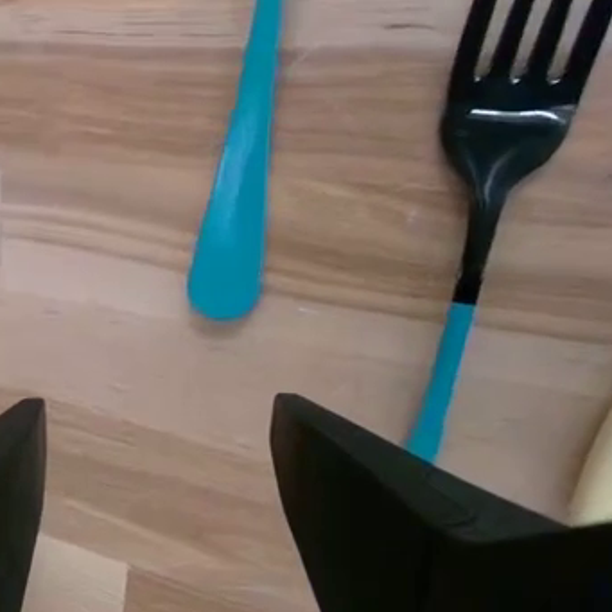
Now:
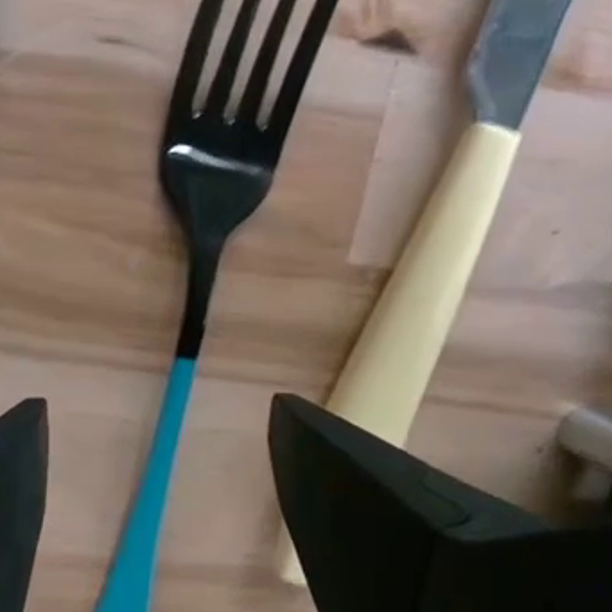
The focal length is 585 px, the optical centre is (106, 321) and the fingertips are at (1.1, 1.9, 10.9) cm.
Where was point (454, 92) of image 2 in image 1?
out of view
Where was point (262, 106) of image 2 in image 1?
[555, 60]
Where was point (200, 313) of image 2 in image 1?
[479, 263]
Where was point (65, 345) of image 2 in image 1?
[344, 292]
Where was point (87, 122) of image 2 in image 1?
[371, 100]
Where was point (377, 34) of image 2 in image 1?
out of view
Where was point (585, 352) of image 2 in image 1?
out of view
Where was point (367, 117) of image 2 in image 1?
out of view
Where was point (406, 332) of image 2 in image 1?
out of view
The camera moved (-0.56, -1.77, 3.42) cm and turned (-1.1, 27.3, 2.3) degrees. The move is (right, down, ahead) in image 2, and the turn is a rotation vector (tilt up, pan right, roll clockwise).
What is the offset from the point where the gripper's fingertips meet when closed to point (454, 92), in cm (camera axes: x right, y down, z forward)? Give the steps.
In image 1: out of view, so can't triangulate
Depth by eye ≈ 12.6 cm
Right of the camera = (x - centre x) × depth / focal length = (454 - 106) × 12.6 / 585 = 7.5 cm
Down from the camera = (y - centre y) × depth / focal length = (92 - 321) × 12.6 / 585 = -4.9 cm
Offset = (right, down, depth) - fingertips = (7.5, -4.9, 12.6) - (1.1, 1.9, 10.9) = (6.4, -6.8, 1.7) cm
If I closed now, would that point be between the fingertips? no
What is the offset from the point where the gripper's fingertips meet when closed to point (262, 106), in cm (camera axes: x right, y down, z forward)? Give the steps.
In image 1: (555, 60)
Lens distortion: small
Corrected for the turn = (555, 60) rotated by (1.1, -27.3, -2.3) degrees = (205, 89)
Shift in x = 205 - 262 = -57 px
Pixels from centre = 205 - 106 = 99 px
Depth = (focal length × move right - pixels from centre × move ahead) / shift = (585 × (-0.56) - 99 × 3.42) / (-57) = (-327.6 - 338.58) / (-57) = -666.18 / (-57) = 11.7 cm
Right of the camera = (x - centre x) × depth / focal length = (262 - 106) × 11.7 / 585 = 3.1 cm
Down from the camera = (y - centre y) × depth / focal length = (106 - 321) × 11.7 / 585 = -4.3 cm
Offset = (right, down, depth) - fingertips = (3.1, -4.3, 11.7) - (1.1, 1.9, 10.9) = (2.0, -6.2, 0.8) cm
If I closed now, would that point be between the fingertips? no
